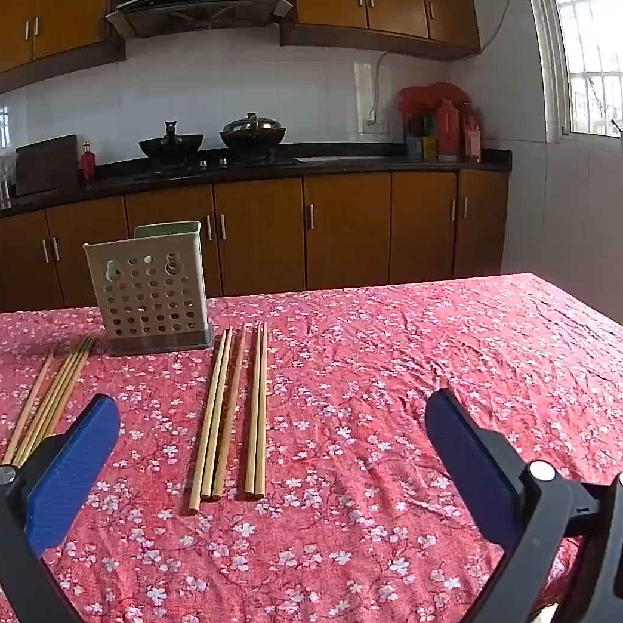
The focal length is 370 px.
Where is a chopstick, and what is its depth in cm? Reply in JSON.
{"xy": [33, 392], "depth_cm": 34.0}
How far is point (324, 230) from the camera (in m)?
1.621
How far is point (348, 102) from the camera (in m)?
1.955
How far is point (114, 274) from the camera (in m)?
0.389
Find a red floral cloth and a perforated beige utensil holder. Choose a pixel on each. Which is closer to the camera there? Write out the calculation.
Red floral cloth: pixel (361, 560), depth ≈ 18.0 cm
Perforated beige utensil holder: pixel (149, 277), depth ≈ 39.7 cm
Depths: 18.0 < 39.7
Closer to the camera: red floral cloth
